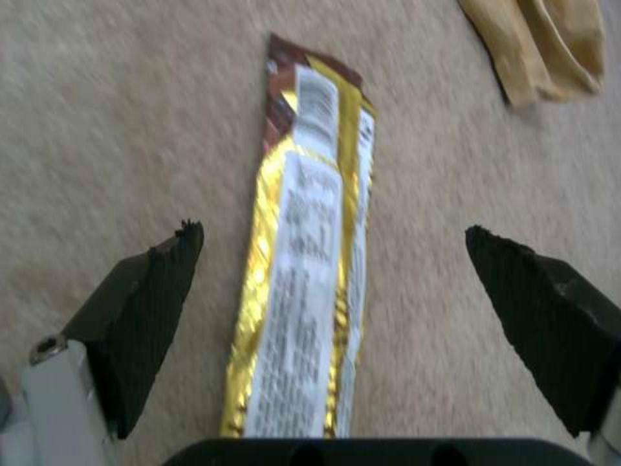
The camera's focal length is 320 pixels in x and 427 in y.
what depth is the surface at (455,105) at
25.1 centimetres, roughly.

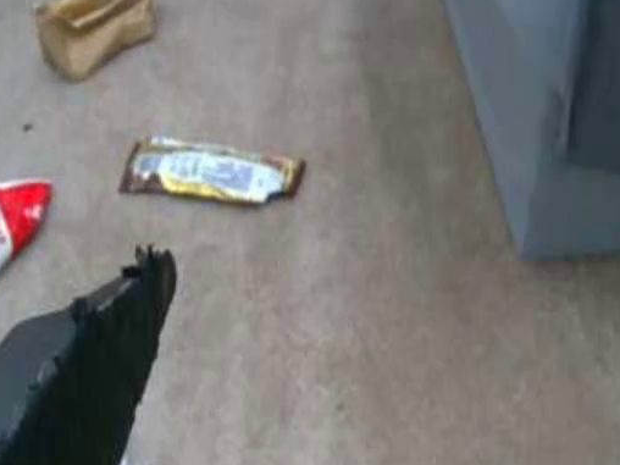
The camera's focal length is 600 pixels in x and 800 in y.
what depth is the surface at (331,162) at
71.6 centimetres, roughly.

